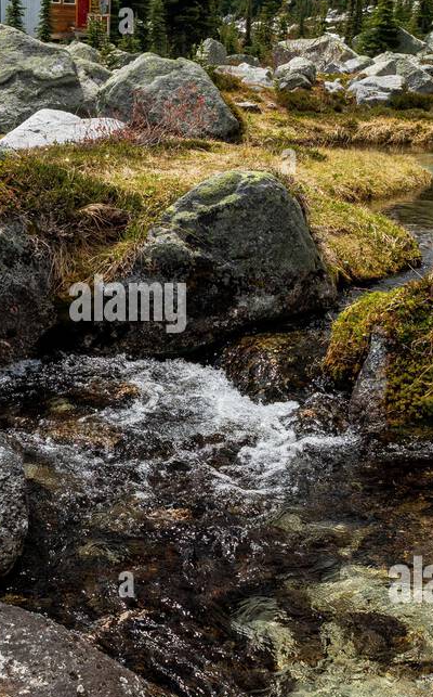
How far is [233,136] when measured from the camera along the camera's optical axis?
23985mm

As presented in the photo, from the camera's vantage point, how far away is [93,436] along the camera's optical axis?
8437mm

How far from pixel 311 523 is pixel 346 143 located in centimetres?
2716

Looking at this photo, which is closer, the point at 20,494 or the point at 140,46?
the point at 20,494

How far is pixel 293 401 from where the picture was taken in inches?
376

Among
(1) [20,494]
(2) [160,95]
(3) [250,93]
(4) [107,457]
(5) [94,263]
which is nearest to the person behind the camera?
(1) [20,494]

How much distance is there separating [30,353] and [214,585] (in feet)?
16.6

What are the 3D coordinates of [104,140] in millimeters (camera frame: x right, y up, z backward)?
(-2586, 4767, -18126)

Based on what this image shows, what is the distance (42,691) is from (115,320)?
22.1 feet

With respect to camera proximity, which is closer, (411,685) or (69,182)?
(411,685)

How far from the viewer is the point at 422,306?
9.17m

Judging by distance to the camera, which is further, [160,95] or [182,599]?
[160,95]

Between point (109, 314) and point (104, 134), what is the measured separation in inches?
371

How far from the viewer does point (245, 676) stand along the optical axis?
5.28 metres

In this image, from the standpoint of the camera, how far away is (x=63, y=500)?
23.6 ft

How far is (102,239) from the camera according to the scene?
459 inches

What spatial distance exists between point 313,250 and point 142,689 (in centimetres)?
825

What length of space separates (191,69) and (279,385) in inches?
647

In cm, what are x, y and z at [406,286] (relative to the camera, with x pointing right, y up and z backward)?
(216, 71, -950)

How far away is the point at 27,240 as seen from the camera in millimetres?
10334

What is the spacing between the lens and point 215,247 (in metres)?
11.1

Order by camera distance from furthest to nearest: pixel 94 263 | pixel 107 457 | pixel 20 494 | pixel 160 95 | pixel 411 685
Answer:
pixel 160 95 > pixel 94 263 > pixel 107 457 > pixel 20 494 > pixel 411 685

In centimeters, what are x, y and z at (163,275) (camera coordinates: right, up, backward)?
(-73, 99, -1085)
